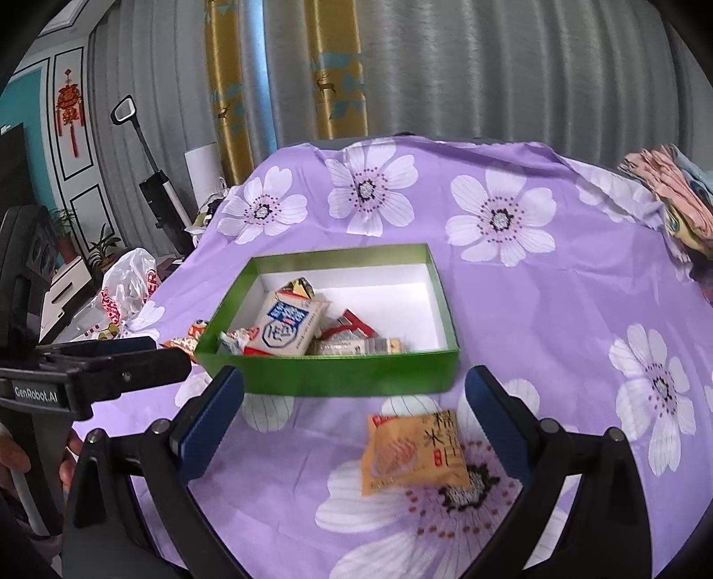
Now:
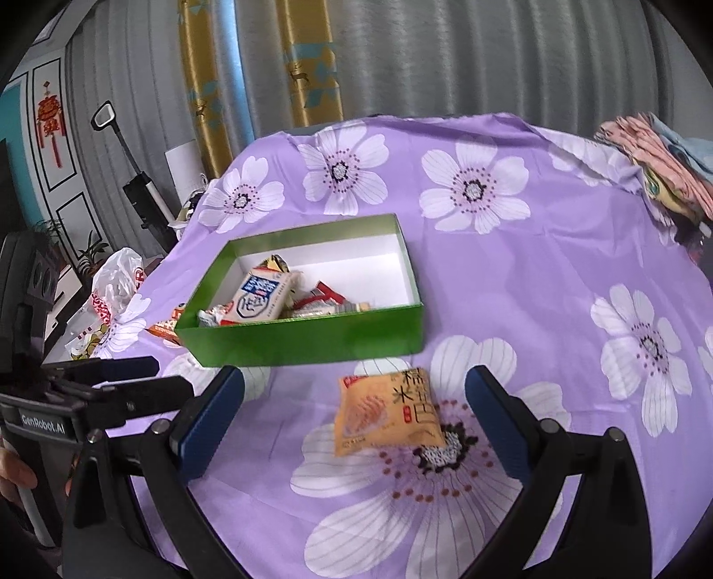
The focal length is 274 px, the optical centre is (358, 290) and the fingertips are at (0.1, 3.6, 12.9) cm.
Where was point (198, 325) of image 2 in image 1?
[219, 348]
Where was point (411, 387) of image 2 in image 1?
[442, 430]
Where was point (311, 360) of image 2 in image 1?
[338, 393]
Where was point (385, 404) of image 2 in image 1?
[416, 447]
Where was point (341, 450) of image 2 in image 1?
[369, 489]
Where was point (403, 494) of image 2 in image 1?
[427, 531]
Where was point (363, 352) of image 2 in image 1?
[391, 389]
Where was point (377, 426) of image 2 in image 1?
[407, 469]
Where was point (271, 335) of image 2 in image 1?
[300, 369]
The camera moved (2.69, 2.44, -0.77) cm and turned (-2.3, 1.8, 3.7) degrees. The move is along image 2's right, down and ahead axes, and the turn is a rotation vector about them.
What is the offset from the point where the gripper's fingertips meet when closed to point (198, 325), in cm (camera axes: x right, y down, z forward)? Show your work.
Match in image 1: (219, 348)
Lens distortion: too large to triangulate
Depth ≈ 30.2 cm
Right of the camera ≈ -20.1 cm
Down from the camera ≈ 4.4 cm
Offset = (right, down, depth) - fingertips = (-20.1, 4.4, 30.2) - (0.1, 3.6, 12.9) = (-20.2, 0.8, 17.3) cm
Between the fingers? no
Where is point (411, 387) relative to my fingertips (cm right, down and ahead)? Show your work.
Match in image 1: (442, 430)
Lens distortion: too large to triangulate
Depth ≈ 21.6 cm
Right of the camera ≈ 4.4 cm
Down from the camera ≈ 8.1 cm
Offset = (right, down, depth) - fingertips = (4.4, 8.1, 21.6) - (0.1, 3.6, 12.9) = (4.3, 4.5, 8.7) cm
Between the fingers? no
